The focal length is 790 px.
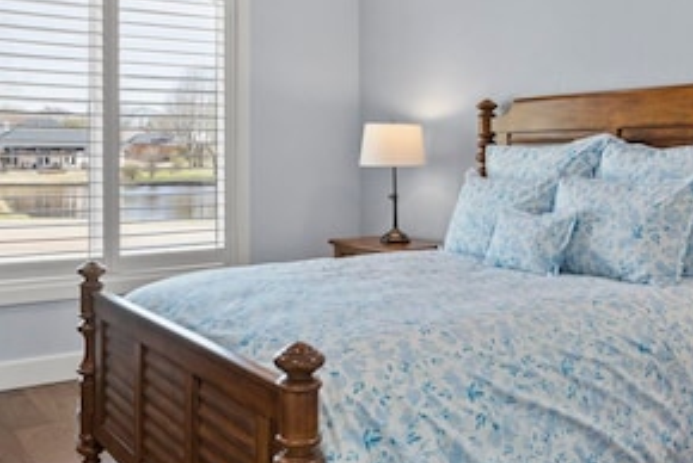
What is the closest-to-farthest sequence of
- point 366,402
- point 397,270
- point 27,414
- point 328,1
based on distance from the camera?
1. point 366,402
2. point 397,270
3. point 27,414
4. point 328,1

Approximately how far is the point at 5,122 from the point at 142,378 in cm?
202

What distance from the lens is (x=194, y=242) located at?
475cm

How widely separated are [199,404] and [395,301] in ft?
2.16

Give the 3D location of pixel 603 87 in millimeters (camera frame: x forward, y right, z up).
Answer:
(3735, 1197, 685)

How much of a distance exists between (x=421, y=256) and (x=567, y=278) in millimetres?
728

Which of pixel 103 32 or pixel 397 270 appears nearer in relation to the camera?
pixel 397 270

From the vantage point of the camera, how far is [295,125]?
5.07 m

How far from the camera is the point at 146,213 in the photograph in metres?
4.56

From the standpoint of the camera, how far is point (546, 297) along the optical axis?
8.51ft

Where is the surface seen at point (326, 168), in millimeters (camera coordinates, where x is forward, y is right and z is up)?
(5245, -142, 429)

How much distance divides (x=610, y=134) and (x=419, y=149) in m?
1.27

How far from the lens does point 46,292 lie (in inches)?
166

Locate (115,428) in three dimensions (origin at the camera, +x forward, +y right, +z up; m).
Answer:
(2.94, -0.85, -0.72)

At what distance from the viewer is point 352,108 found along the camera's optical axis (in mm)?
5319

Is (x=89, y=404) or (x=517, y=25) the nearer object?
(x=89, y=404)

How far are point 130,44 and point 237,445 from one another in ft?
9.71

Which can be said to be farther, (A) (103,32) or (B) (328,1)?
(B) (328,1)

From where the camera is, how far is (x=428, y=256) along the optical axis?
3527mm

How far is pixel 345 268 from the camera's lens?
10.4ft

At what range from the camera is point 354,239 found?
16.2 feet

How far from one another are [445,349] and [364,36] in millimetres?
3525

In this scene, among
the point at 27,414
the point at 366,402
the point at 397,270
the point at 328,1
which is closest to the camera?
the point at 366,402
